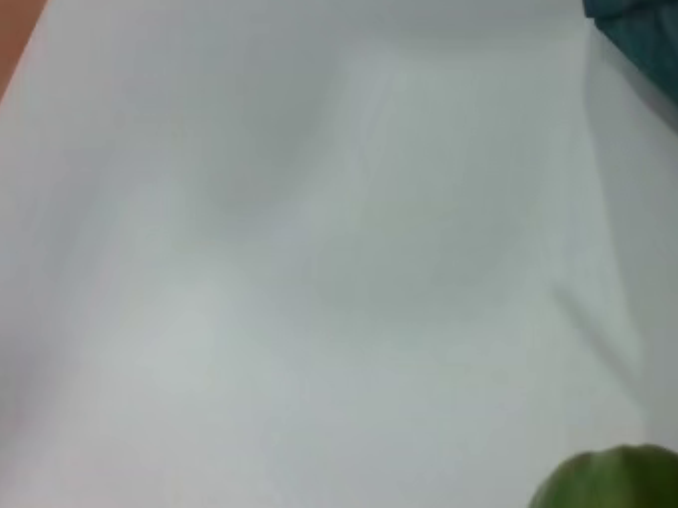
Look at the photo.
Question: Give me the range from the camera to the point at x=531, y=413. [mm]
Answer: 193 millimeters

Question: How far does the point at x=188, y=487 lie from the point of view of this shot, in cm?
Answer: 19.0 centimeters

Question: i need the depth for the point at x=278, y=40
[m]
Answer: 0.217 meters

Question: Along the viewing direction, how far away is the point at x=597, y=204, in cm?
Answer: 20.5 centimeters

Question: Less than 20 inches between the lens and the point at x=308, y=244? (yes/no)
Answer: yes

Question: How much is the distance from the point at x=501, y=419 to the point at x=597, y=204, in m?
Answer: 0.042 meters

